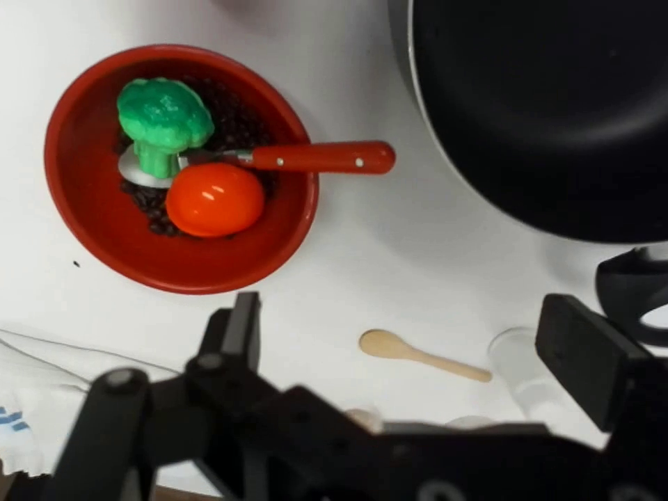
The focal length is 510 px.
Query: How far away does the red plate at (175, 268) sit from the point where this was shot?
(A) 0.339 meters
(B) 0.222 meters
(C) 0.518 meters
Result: (A)
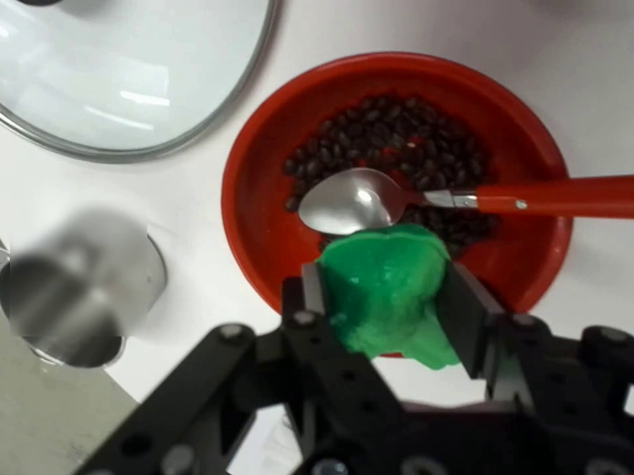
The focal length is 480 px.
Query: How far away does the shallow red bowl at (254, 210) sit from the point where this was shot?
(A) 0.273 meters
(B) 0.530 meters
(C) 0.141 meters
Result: (A)
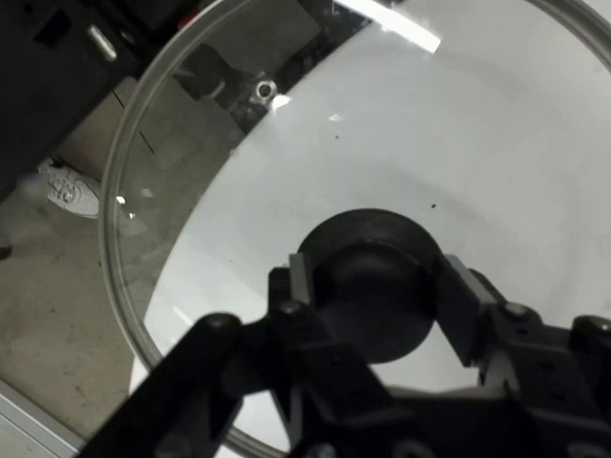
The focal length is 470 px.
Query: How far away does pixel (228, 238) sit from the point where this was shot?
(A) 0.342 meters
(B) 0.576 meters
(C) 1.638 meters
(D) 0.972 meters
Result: (A)
